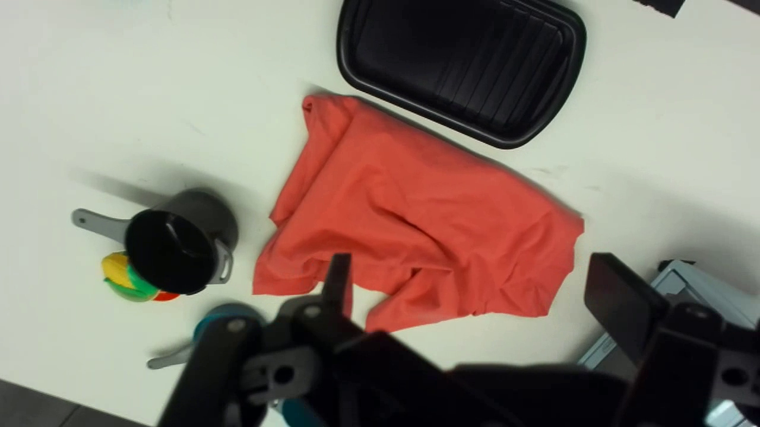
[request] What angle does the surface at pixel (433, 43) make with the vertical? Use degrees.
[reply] 89
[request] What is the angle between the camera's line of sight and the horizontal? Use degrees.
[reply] 64
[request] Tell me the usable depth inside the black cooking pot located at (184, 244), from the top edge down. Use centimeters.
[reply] 7.6
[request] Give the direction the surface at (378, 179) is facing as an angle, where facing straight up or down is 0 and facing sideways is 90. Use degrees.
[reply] 4
